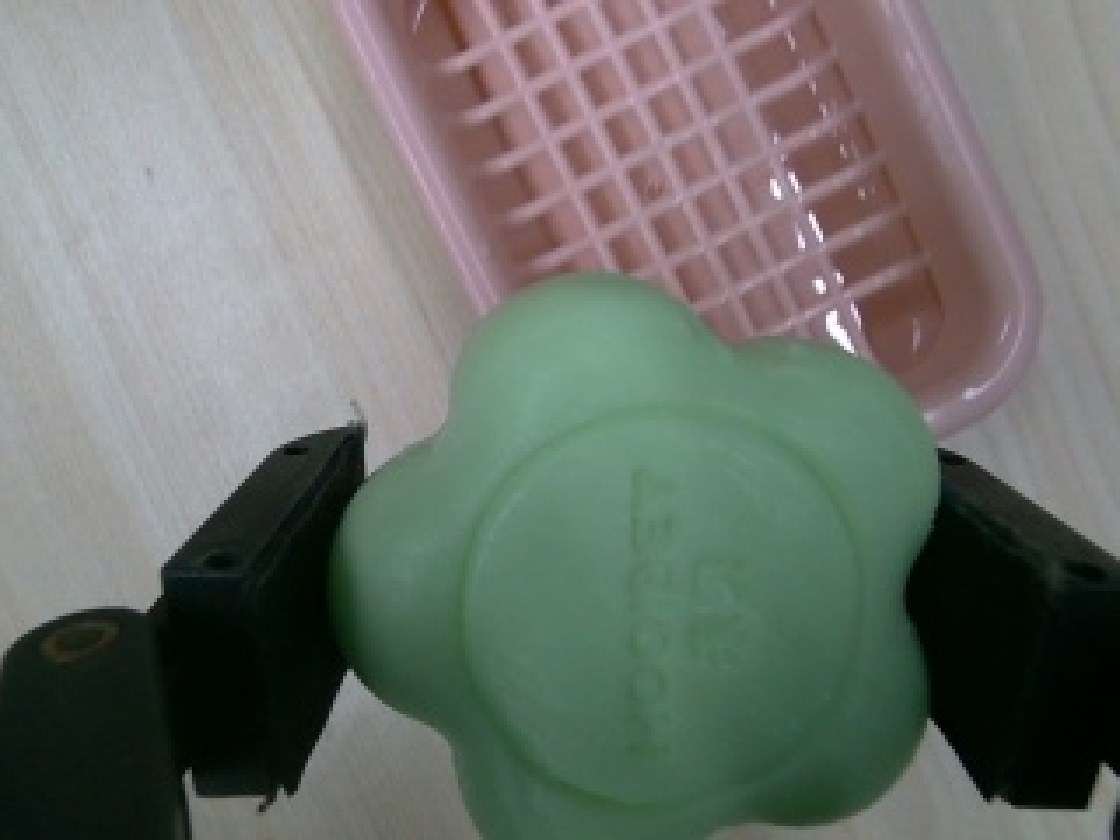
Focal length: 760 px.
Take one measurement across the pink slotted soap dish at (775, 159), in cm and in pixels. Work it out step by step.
Actual size ≈ 9.0 cm
Edge pixels: (435, 218), (1009, 218)
Size in the image = 1009 - 435 = 574 px
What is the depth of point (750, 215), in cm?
13.9
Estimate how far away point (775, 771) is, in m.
0.069
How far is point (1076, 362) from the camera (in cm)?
15.3
